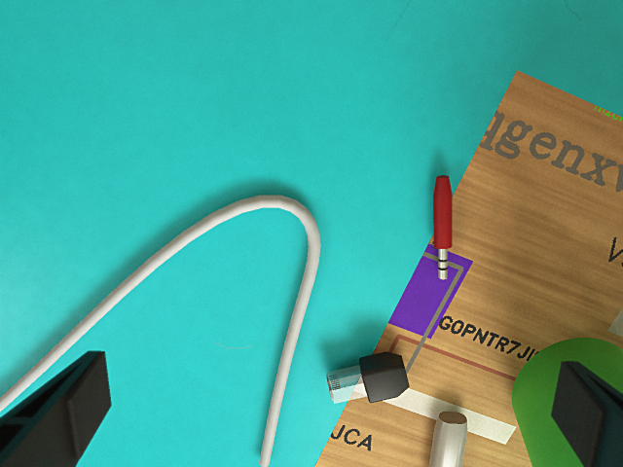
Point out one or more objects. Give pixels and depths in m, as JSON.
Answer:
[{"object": "plug", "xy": [442, 222], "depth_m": 0.202}]

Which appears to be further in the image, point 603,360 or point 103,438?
point 103,438

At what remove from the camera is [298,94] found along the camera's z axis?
7.66 inches

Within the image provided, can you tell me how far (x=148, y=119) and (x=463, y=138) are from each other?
0.119 meters

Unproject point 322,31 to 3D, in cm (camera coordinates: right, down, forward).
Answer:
(0.4, -7.2, 18.7)

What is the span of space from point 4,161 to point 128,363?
0.098 m

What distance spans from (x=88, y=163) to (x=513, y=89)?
162 mm

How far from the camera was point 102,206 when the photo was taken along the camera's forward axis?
0.209 meters

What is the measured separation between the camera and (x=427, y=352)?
229 mm

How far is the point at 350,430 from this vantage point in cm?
24.3

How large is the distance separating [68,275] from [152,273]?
35mm

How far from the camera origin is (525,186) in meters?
0.205

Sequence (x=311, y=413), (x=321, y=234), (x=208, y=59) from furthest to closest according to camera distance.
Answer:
(x=311, y=413) > (x=321, y=234) > (x=208, y=59)

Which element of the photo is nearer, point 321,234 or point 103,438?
point 321,234

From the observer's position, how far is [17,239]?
0.214 meters

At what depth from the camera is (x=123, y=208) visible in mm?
210

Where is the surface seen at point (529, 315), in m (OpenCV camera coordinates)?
(0.092, 0.035, 0.223)

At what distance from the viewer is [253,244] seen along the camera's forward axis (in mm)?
214
